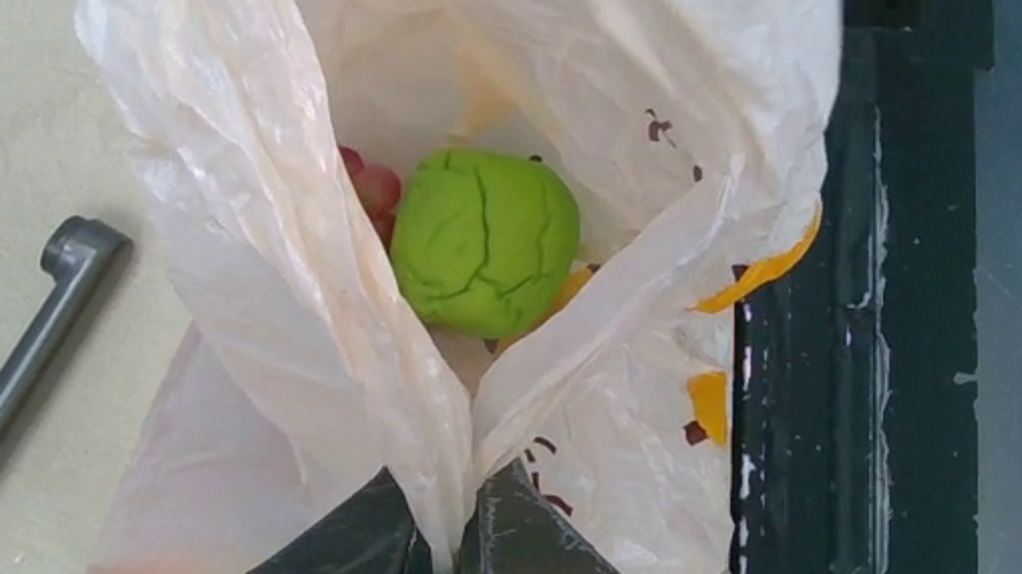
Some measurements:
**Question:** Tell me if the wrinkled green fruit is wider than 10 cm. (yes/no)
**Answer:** no

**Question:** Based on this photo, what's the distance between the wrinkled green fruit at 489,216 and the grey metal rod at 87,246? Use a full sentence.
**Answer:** The real-world distance between the wrinkled green fruit at 489,216 and the grey metal rod at 87,246 is approximately 14.2 cm.

